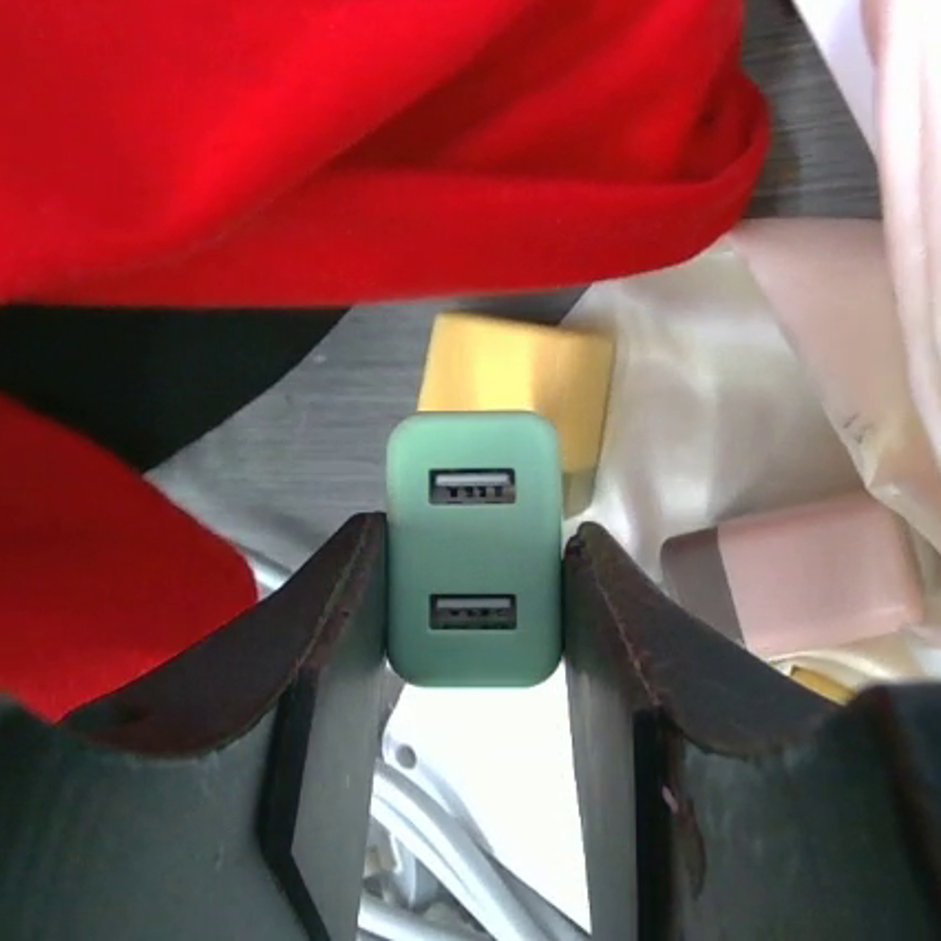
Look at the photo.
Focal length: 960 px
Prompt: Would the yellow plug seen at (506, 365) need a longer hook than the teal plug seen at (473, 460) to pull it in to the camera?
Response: yes

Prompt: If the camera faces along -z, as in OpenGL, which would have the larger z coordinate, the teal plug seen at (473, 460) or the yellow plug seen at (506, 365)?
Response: the teal plug

